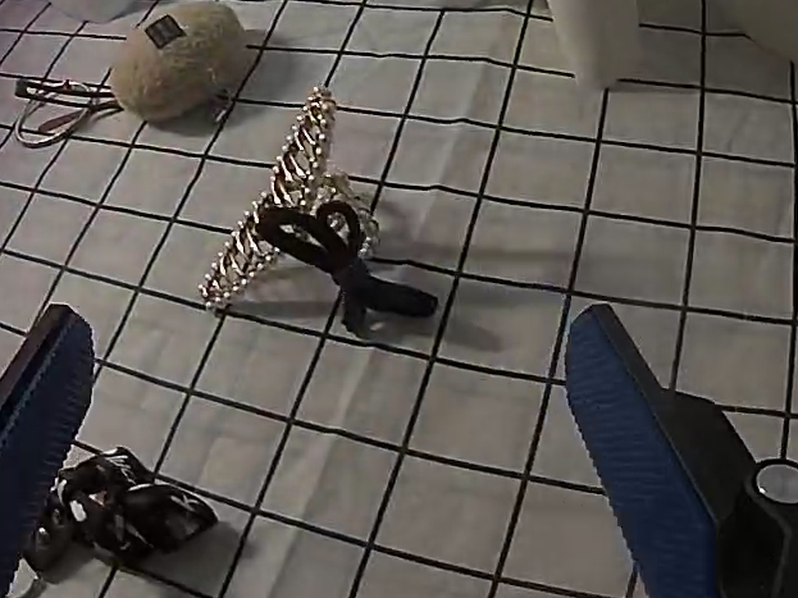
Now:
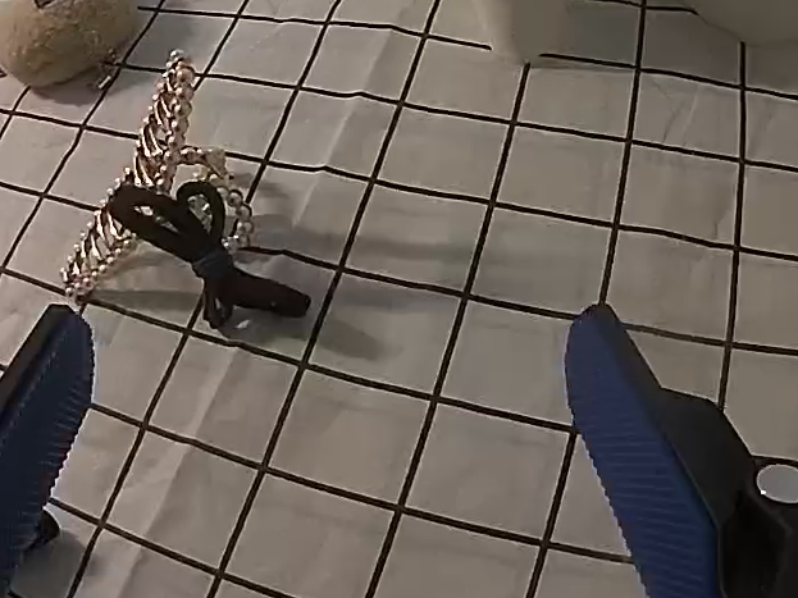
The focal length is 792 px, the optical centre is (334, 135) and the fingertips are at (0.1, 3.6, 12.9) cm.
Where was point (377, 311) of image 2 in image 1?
[494, 309]
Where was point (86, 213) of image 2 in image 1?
[218, 234]
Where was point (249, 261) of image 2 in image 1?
[379, 270]
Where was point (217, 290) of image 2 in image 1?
[352, 296]
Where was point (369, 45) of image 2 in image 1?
[466, 76]
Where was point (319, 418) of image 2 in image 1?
[450, 404]
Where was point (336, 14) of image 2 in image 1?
[432, 49]
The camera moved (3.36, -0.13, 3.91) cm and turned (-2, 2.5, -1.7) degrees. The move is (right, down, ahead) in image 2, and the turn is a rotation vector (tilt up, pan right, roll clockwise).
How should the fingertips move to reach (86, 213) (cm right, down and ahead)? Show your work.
Match in image 1: (218, 234)
Lens distortion: too large to triangulate
Estimated depth ≈ 32.3 cm
Right of the camera ≈ -10.5 cm
Down from the camera ≈ 3.3 cm
Offset = (right, down, depth) − fingertips = (-10.5, 3.3, 32.3) − (0.1, 3.6, 12.9) = (-10.6, -0.3, 19.4) cm
Between the fingers? no
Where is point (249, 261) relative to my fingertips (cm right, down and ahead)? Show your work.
Match in image 1: (379, 270)
Lens distortion: small
Corrected for the turn = (379, 270) rotated by (2, -2.5, 1.7) degrees = (341, 242)
Shift in x = 341 − 249 = 92 px
Pixels from centre = 341 − 334 = 7 px
Depth = (focal length × move right − pixels from centre × move ahead) / shift = (792 × 3.36 − 7 × 3.91) / 92 = (2661.12 − 27.37) / 92 = 2633.75 / 92 = 28.6 cm
Right of the camera = (x − centre x) × depth / focal length = (249 − 334) × 28.6 / 792 = -3.1 cm
Down from the camera = (y − centre y) × depth / focal length = (261 − 135) × 28.6 / 792 = 4.6 cm
Offset = (right, down, depth) − fingertips = (-3.1, 4.6, 28.6) − (0.1, 3.6, 12.9) = (-3.2, 1.0, 15.7) cm
Between the fingers? no
